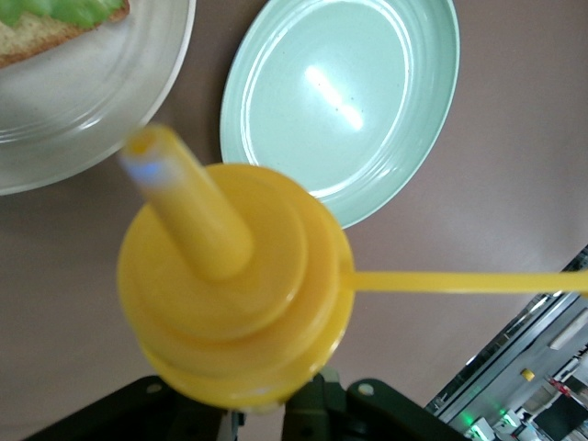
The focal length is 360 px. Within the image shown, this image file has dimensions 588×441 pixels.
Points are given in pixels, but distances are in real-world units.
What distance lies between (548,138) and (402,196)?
0.273 m

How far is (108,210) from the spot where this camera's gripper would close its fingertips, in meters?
0.143

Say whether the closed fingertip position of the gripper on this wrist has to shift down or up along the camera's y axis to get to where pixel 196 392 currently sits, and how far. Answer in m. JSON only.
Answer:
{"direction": "up", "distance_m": 0.023}

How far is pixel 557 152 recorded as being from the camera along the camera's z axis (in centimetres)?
52.6

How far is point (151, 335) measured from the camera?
7.1 centimetres

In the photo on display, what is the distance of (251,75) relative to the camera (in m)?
0.210

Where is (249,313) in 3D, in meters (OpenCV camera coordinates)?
(-0.009, 0.018, 0.071)

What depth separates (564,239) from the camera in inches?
32.35

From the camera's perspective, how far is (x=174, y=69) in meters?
0.176

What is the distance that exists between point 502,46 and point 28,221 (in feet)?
1.338

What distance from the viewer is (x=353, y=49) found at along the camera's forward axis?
24.7cm

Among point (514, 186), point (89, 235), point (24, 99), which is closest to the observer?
point (24, 99)

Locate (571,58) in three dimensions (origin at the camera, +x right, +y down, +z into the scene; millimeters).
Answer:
(317, -189, 406)

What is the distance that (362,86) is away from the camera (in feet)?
0.882

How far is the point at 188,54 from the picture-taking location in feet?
0.649

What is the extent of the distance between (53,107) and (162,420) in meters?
0.158

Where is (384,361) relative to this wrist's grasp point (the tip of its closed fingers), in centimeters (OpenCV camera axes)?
(17.0, 19.3, 47.7)

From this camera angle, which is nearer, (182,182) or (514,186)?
(182,182)

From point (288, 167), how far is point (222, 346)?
0.214 meters

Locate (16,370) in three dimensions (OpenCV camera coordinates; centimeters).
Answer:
(-20.4, 10.9, 25.8)

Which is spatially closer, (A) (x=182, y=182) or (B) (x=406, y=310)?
(A) (x=182, y=182)

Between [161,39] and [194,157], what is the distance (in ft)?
0.255

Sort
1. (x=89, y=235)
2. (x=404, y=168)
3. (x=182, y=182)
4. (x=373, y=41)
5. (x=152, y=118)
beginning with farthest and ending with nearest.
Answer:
(x=404, y=168) > (x=373, y=41) > (x=89, y=235) > (x=152, y=118) > (x=182, y=182)

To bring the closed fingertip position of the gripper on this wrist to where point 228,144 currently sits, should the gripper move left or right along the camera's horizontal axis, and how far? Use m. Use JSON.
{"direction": "left", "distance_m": 0.030}

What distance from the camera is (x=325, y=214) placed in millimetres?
88

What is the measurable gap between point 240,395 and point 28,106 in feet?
0.586

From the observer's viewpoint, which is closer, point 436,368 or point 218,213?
point 218,213
